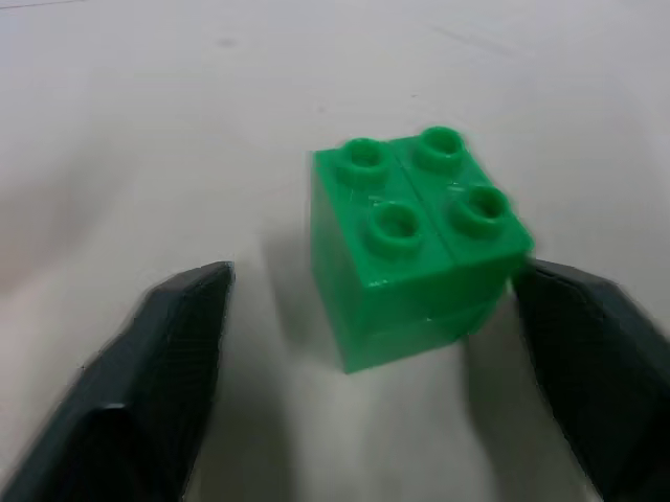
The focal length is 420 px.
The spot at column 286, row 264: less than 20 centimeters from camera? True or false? True.
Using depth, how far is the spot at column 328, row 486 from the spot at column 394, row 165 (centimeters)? Approximately 6.4 centimeters.
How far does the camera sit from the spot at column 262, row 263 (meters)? Approximately 0.107 meters.
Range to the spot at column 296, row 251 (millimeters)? Approximately 110 millimeters.
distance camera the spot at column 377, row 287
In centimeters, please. Approximately 6.7 centimeters.
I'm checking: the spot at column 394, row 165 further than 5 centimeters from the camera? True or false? True.
